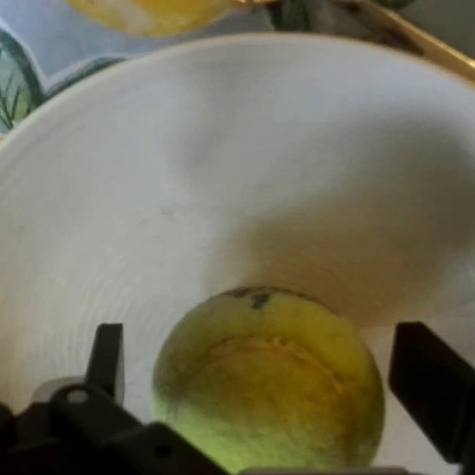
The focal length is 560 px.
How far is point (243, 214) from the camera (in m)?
0.172
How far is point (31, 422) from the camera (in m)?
0.117
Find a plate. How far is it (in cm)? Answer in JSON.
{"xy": [93, 228], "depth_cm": 17.4}
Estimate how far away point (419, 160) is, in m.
0.152
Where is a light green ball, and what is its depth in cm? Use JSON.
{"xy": [267, 380], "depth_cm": 13.2}
